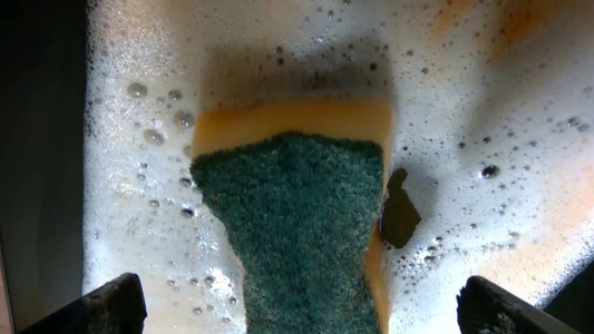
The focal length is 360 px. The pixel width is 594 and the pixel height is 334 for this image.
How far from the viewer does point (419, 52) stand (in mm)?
95

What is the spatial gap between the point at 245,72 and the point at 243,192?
0.034 metres

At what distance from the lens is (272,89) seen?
0.103m

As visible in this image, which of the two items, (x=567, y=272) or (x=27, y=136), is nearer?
(x=27, y=136)

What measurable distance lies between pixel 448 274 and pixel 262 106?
95mm

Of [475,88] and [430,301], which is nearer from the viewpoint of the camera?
[475,88]

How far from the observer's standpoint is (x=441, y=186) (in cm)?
11.7

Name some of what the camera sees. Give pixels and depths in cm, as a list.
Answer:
- green-and-yellow sponge (293, 245): 10.1 cm

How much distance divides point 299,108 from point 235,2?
0.032 metres

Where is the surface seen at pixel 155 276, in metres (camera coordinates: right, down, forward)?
(-0.057, 0.044, 0.146)

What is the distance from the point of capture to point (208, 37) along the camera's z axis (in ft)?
0.315

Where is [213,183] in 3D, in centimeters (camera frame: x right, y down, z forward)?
(-2.1, 0.4, 9.3)

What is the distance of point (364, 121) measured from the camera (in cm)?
9.8

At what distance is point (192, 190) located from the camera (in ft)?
0.404

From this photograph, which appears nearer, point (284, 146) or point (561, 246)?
point (284, 146)

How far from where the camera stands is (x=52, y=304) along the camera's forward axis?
132mm

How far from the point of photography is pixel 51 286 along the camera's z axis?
12.6 cm
